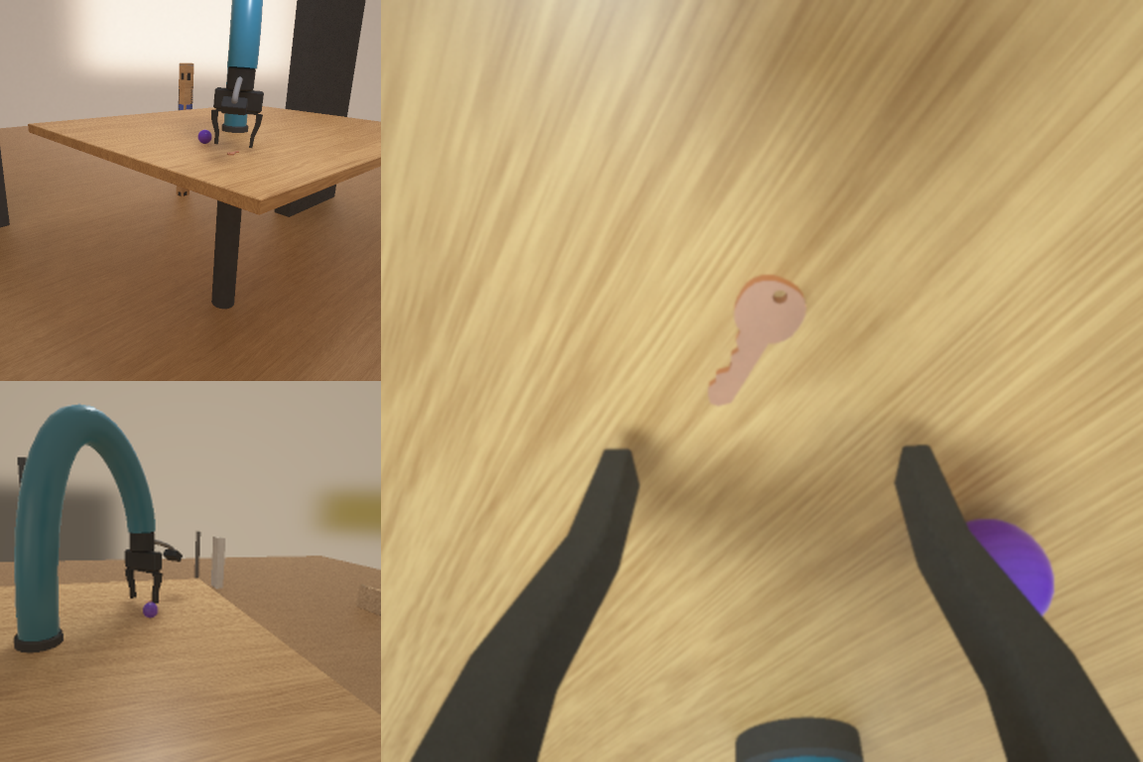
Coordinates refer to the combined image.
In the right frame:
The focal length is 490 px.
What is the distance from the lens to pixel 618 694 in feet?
0.967

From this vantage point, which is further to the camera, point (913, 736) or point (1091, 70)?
point (913, 736)

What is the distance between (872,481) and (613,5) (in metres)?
0.157

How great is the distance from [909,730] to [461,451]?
362 mm

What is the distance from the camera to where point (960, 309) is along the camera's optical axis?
0.456 ft

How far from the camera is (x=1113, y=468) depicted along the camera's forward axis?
18.5cm

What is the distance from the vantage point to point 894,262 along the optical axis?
12.9 cm

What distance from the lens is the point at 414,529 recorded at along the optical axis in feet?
0.622

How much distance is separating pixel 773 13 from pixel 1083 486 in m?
0.190

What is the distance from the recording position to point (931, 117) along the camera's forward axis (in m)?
0.108

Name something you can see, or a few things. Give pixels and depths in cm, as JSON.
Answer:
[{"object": "key", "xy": [758, 330], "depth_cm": 13.6}]

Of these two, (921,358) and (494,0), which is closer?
(494,0)

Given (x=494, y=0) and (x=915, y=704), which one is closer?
(x=494, y=0)

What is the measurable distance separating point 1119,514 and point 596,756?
38.4 cm

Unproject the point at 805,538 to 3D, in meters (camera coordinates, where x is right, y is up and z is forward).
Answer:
(0.018, -0.065, 0.204)

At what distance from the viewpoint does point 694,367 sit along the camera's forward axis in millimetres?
147

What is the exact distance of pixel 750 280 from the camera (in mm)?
130

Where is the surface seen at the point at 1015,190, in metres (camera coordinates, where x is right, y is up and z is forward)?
(0.061, 0.046, 0.119)
